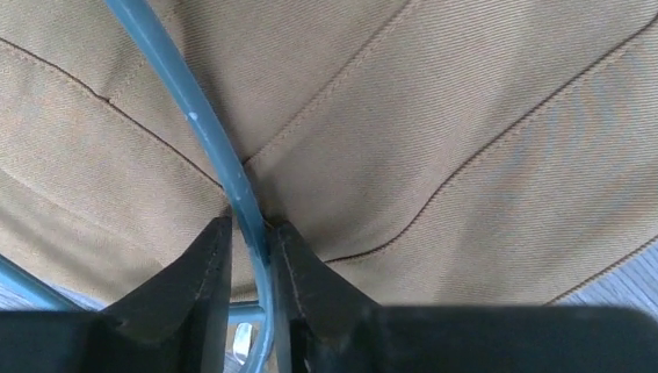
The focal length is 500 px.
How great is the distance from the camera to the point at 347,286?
94mm

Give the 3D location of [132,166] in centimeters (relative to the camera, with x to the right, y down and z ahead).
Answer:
(-5.5, -0.5, 13.4)

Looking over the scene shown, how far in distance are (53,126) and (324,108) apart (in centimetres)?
7.2

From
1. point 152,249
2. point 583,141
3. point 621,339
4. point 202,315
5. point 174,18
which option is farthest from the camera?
point 152,249

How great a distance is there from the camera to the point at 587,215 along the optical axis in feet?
0.450

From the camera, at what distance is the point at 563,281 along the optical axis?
0.145 metres

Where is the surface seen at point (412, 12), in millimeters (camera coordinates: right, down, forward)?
(18, -39, 114)

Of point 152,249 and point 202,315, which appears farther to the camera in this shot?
point 152,249

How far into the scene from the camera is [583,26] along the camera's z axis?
0.124m

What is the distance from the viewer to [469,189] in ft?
0.447

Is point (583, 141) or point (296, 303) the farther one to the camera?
point (583, 141)

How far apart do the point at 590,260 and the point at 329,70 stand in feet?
0.280

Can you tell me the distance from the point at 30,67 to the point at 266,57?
0.193ft

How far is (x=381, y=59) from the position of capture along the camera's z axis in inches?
4.61

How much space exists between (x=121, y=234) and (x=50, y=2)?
0.075 m

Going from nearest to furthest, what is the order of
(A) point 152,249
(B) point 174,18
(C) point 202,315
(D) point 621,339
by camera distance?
(D) point 621,339 → (C) point 202,315 → (B) point 174,18 → (A) point 152,249

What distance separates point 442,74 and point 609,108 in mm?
42

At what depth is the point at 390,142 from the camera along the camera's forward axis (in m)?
0.126

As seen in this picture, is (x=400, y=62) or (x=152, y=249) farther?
(x=152, y=249)

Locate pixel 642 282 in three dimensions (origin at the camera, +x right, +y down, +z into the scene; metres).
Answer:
(0.118, 0.037, 0.210)

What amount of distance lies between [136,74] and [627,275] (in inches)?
7.57

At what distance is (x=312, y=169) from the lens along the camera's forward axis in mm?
131

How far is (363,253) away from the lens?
0.146m
